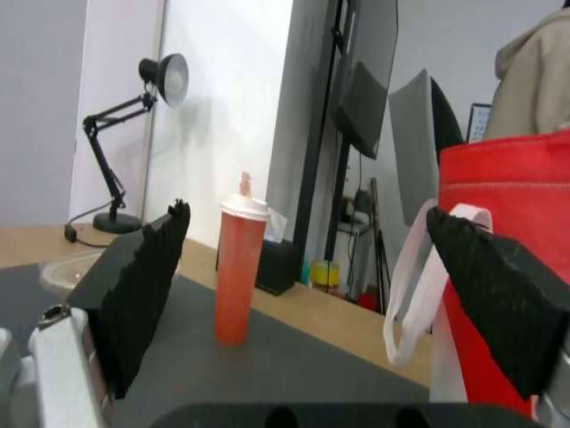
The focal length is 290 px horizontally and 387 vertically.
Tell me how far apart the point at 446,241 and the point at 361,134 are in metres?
1.046

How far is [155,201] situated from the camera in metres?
1.142

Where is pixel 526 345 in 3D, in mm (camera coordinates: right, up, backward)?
(66, -27, -77)

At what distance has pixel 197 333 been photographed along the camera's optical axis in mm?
525

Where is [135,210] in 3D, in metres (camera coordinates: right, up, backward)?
(-0.599, 0.006, -1.143)

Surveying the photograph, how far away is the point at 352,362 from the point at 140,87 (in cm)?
107.6

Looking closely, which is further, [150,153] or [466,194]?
[150,153]

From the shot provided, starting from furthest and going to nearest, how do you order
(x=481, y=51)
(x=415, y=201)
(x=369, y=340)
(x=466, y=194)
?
(x=481, y=51) → (x=415, y=201) → (x=369, y=340) → (x=466, y=194)

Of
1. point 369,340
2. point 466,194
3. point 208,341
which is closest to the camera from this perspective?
point 466,194

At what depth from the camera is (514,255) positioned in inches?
3.41

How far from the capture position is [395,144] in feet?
6.443

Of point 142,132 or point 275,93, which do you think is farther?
point 142,132

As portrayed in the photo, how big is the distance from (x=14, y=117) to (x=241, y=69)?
86.6cm

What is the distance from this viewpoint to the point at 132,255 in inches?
3.51

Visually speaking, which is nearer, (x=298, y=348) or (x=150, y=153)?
(x=298, y=348)

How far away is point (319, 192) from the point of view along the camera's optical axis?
4.530 feet

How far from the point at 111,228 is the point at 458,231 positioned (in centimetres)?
101.1

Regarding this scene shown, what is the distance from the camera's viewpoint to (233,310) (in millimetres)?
489

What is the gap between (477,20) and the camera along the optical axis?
2403 mm

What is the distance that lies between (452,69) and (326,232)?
1849 mm

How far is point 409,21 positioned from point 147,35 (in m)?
2.388

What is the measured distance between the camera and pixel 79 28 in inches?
47.17

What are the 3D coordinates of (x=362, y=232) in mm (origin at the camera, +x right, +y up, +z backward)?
(602, -113, -2242)
